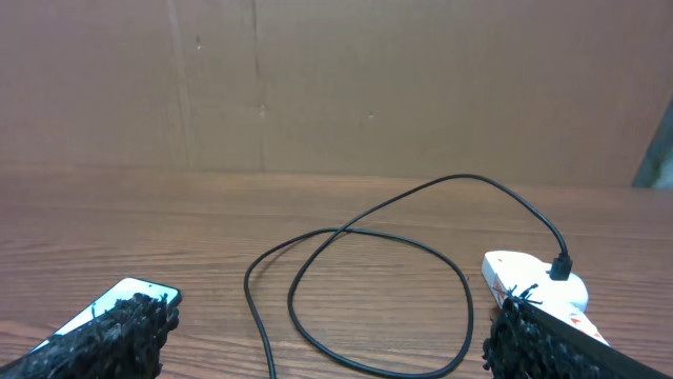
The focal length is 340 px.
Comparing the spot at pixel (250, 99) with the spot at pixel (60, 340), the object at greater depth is the spot at pixel (250, 99).
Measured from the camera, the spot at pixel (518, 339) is 8.4 centimeters away.
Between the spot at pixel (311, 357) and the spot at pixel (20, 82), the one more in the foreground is the spot at pixel (311, 357).
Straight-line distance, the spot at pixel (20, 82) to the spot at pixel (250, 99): 43.0 centimeters.
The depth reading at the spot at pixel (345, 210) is 52.4 centimeters.
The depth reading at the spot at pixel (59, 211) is 50.9 centimeters.
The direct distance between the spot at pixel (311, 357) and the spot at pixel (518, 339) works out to 24.2 centimeters.
